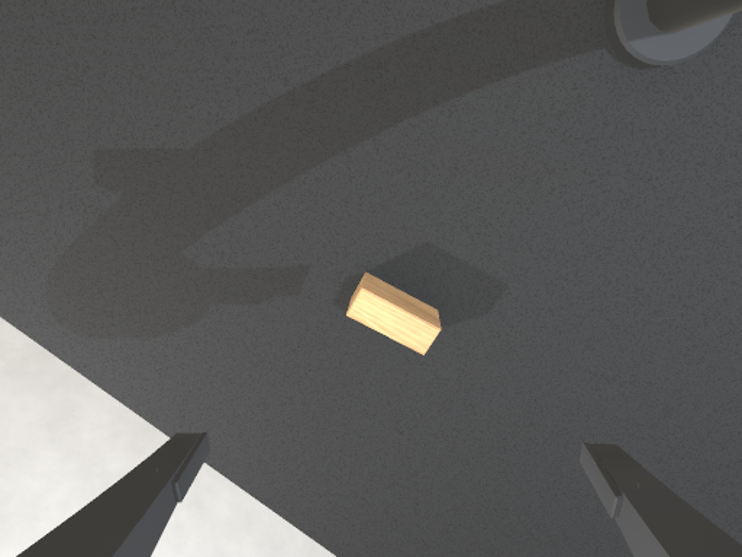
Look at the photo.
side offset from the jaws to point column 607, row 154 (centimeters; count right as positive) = +19
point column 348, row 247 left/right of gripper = left
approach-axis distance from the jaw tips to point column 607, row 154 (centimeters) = 30
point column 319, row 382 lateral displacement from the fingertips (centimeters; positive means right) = -8
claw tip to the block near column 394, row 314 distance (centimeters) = 27
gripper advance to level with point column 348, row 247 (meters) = 0.31
